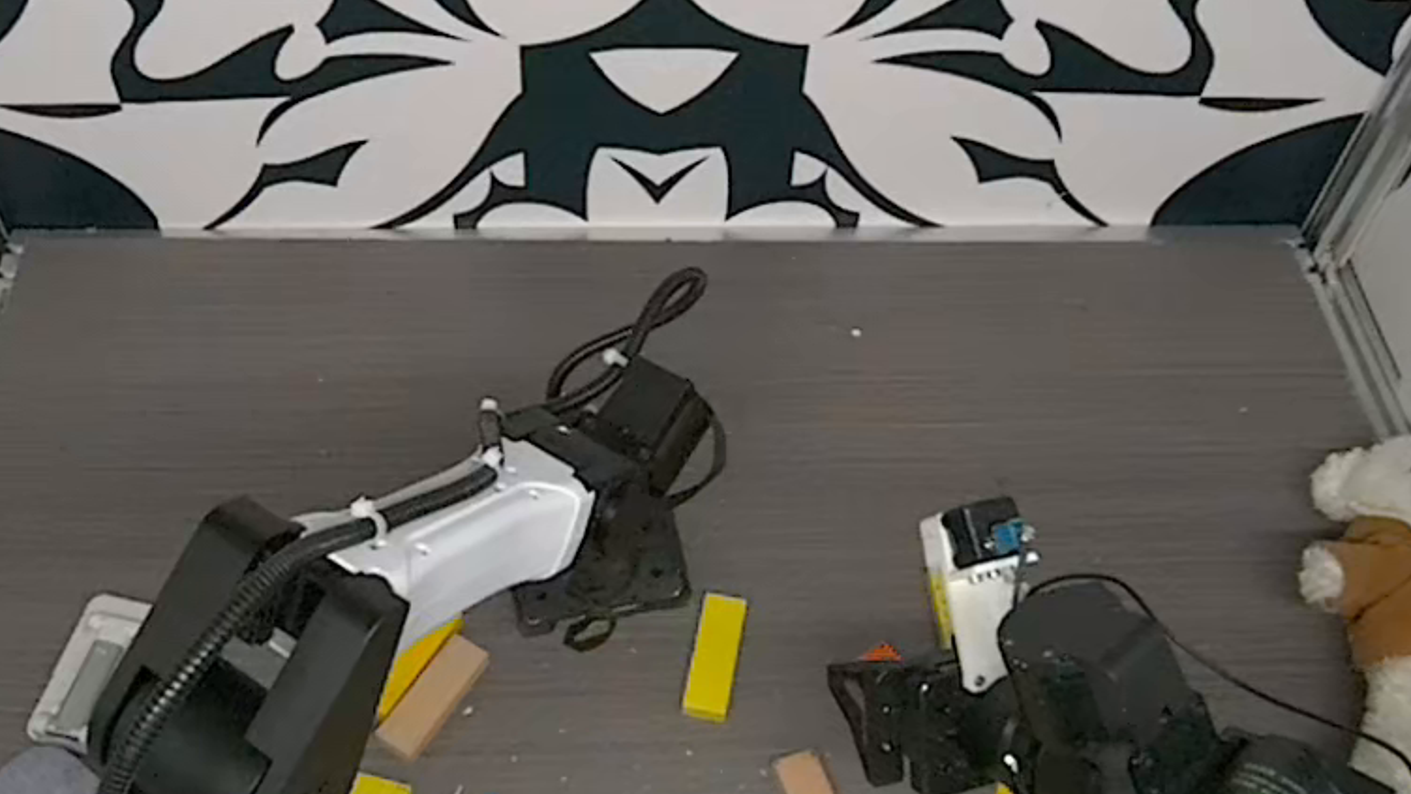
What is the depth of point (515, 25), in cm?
111.7
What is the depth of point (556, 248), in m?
1.251
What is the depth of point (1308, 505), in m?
1.040
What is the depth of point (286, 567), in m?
0.582
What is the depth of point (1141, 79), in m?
1.171
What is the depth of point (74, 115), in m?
1.198
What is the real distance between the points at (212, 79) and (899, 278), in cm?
60.6
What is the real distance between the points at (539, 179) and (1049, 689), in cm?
73.5
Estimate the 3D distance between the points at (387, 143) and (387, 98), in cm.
4.8
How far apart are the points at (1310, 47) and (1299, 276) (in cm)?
20.8
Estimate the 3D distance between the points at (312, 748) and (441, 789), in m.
0.412
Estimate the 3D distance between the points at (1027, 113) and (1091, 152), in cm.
7.4
